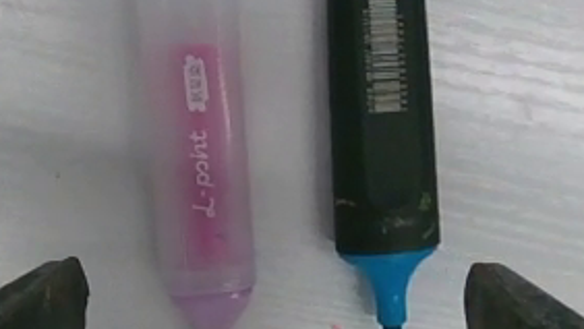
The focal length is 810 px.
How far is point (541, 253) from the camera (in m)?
0.226
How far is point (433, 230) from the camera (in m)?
0.204
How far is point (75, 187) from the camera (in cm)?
19.8
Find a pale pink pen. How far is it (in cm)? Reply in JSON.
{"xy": [187, 9], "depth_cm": 19.1}
